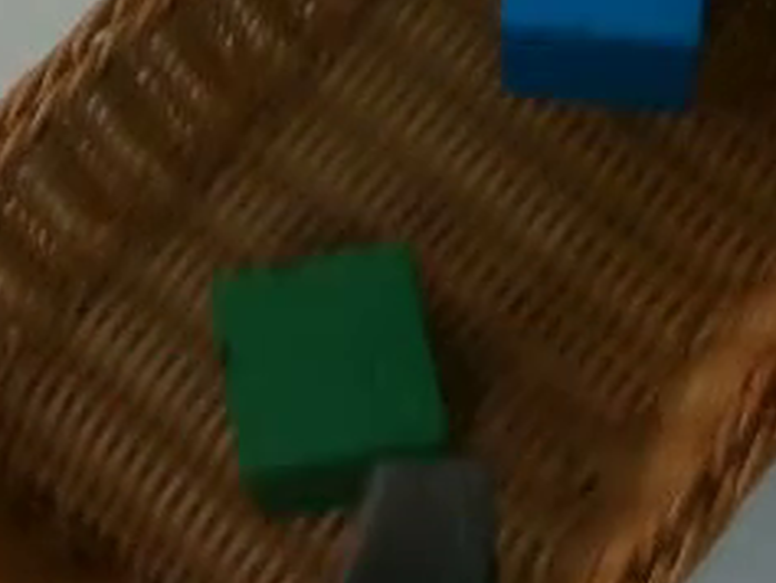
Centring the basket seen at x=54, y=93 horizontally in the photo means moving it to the right.
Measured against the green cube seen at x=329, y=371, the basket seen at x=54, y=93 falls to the left in the image.
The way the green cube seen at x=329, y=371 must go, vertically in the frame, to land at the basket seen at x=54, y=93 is up.
